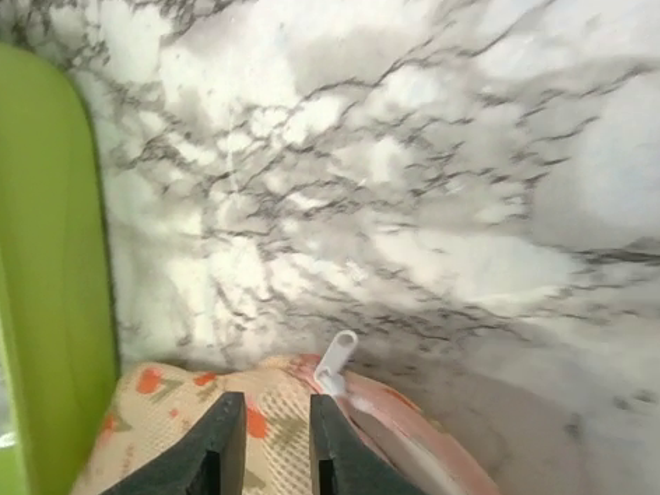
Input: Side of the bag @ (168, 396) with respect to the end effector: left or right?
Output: Left
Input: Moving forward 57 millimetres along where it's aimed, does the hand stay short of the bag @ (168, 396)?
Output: Yep
